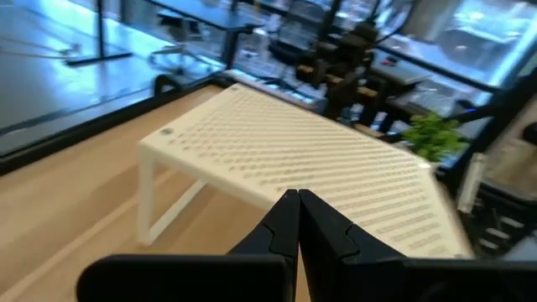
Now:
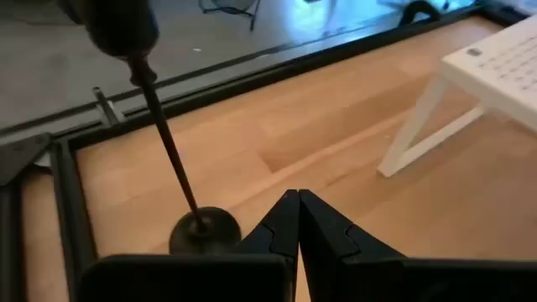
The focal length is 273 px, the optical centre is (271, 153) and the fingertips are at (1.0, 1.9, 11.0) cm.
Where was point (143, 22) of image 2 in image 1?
out of view
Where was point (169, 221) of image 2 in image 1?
out of view
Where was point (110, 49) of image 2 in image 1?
out of view
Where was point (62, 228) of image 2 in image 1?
out of view
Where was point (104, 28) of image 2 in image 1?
out of view
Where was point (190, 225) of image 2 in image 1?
out of view
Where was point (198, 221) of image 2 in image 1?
out of view
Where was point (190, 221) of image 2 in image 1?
out of view
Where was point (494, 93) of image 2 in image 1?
[180, 164]
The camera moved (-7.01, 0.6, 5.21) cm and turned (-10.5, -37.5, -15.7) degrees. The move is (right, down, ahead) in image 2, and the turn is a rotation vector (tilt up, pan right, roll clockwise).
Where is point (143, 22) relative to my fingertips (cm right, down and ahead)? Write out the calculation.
Same point in image 1: out of view, so can't triangulate
Depth by eye ~ 9.8 cm
Right of the camera = (x - centre x) * depth / focal length = (143 - 271) * 9.8 / 273 = -4.6 cm
Down from the camera = (y - centre y) * depth / focal length = (22 - 153) * 9.8 / 273 = -4.7 cm
Offset = (right, down, depth) - fingertips = (-4.6, -4.7, 9.8) - (1.0, 1.9, 11.0) = (-5.6, -6.6, -1.2) cm
Is that point where the fingertips would close? no
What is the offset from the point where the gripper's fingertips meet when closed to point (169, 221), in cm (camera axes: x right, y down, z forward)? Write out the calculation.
Same point in image 1: out of view, so can't triangulate
Depth by eye ~ 28.1 cm
Right of the camera = (x - centre x) * depth / focal length = (169 - 271) * 28.1 / 273 = -10.5 cm
Down from the camera = (y - centre y) * depth / focal length = (221 - 153) * 28.1 / 273 = 7.0 cm
Offset = (right, down, depth) - fingertips = (-10.5, 7.0, 28.1) - (1.0, 1.9, 11.0) = (-11.5, 5.1, 17.1) cm
Is that point where the fingertips would close? no
